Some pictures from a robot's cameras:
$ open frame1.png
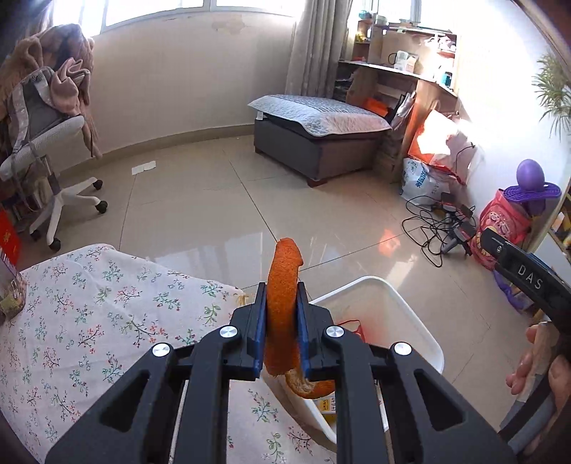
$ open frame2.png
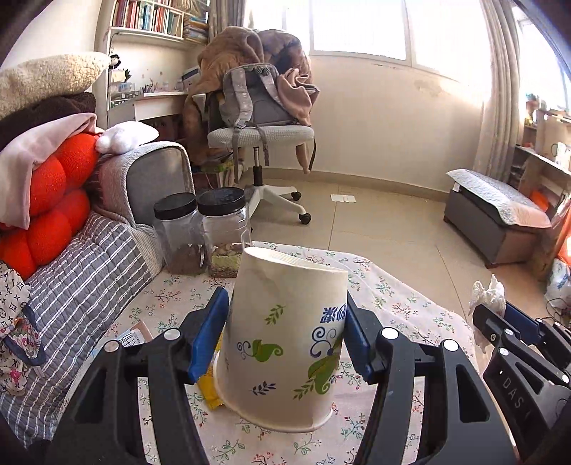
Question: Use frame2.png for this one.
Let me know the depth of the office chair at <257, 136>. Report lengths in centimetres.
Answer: 80.7 centimetres

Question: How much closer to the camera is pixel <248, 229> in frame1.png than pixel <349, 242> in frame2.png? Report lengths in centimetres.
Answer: 19.5 centimetres

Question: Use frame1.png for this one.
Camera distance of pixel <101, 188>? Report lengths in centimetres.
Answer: 97.0 centimetres

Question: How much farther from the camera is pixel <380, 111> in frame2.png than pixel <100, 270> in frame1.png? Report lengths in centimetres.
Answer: 101.3 centimetres

